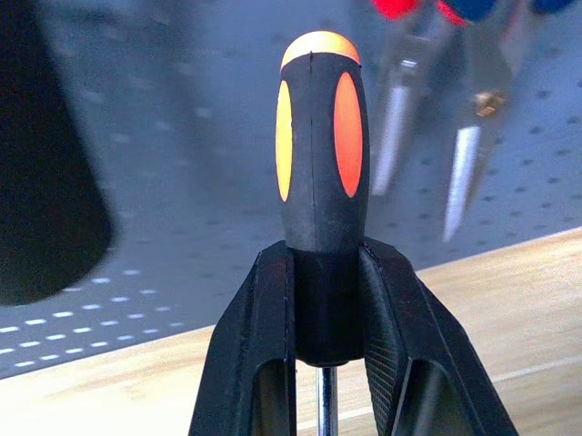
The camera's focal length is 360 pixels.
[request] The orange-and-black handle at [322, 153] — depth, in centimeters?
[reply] 8.3 cm
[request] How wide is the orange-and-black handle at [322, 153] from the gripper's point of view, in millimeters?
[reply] 21 mm
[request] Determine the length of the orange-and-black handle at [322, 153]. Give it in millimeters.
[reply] 81 mm
